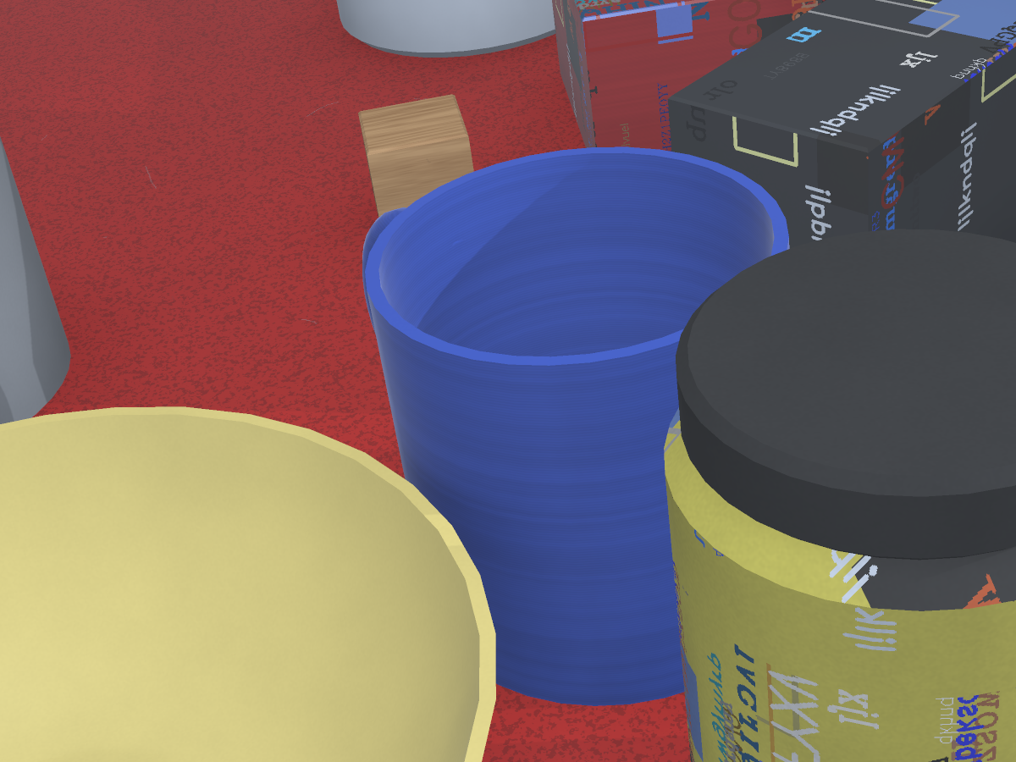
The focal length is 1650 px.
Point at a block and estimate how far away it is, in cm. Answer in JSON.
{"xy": [414, 149], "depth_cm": 53.3}
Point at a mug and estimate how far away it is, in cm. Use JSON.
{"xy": [561, 425], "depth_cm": 32.2}
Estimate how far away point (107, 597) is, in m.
0.385
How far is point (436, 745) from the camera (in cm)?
31.8
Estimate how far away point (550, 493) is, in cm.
33.2
